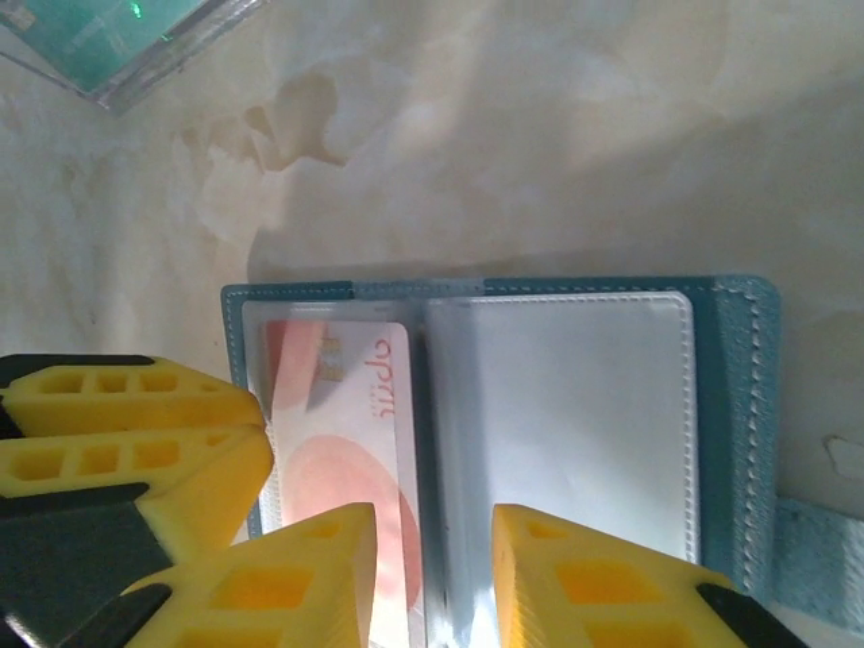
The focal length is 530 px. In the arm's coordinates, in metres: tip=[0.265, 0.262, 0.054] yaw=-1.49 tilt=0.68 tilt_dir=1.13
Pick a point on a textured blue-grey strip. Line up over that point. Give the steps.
Textured blue-grey strip: at (820, 543)
Spot straight below the gripper: (523, 465)
Offset right in the picture ≈ 0.057 m
Offset up in the picture ≈ -0.005 m
Picture right, in the arm's axes = (cos(yaw), sin(yaw)) = (cos(-1.49), sin(-1.49)) = (0.081, -0.997)
Picture up, in the arm's axes = (-sin(yaw), cos(yaw)) = (0.997, 0.081)
Move = offset right * picture right + offset up * picture up = 0.057 * (0.081, -0.997) + (-0.005) * (0.997, 0.081) = (0.000, -0.057) m
Target = tip + move = (0.265, 0.262) + (0.000, -0.057) = (0.265, 0.205) m
Distance to move = sqrt(0.000^2 + (-0.057)^2) = 0.057 m
Lined up to begin with (within 0.02 m)? 0.057 >= 0.02, so no
